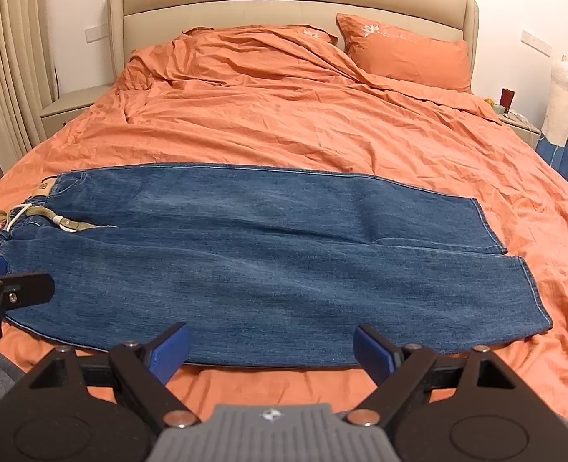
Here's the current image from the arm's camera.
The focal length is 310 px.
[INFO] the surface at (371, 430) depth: 4.9 centimetres
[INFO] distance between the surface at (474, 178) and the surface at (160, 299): 64.9 centimetres
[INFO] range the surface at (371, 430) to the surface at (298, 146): 63.1 centimetres
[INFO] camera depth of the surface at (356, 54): 118.2 centimetres
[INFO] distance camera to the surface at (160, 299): 34.0 centimetres
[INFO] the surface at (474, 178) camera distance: 58.9 centimetres
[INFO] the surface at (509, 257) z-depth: 41.1 centimetres
